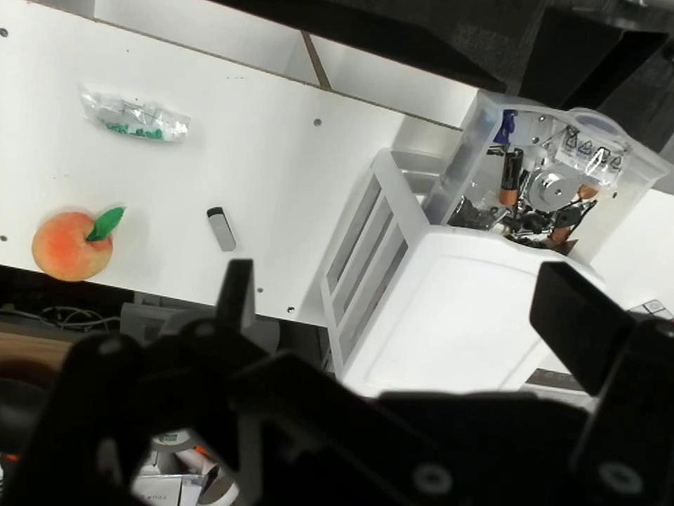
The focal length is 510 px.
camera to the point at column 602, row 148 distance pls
44 cm
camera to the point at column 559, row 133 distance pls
43 cm
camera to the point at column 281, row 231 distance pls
59 cm
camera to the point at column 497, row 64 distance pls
133 cm
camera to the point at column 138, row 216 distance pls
56 cm
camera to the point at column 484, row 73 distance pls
90 cm
